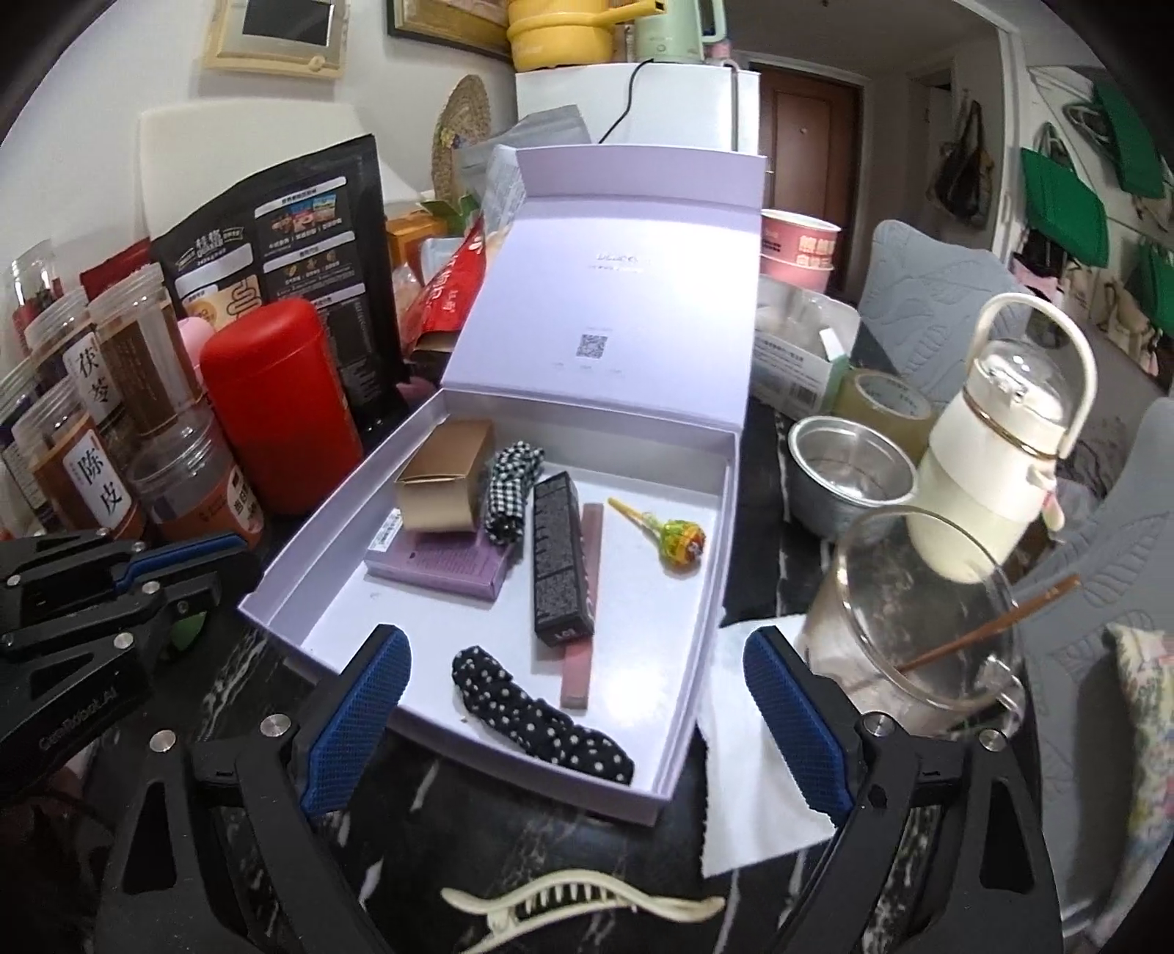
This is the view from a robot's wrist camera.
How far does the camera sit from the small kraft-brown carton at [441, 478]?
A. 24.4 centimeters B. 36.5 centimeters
A. 24.4 centimeters
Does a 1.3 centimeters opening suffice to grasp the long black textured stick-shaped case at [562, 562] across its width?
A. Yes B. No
B. No
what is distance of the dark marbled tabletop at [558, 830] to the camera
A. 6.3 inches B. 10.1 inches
A. 6.3 inches
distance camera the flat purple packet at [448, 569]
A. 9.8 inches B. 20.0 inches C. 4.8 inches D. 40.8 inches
A. 9.8 inches
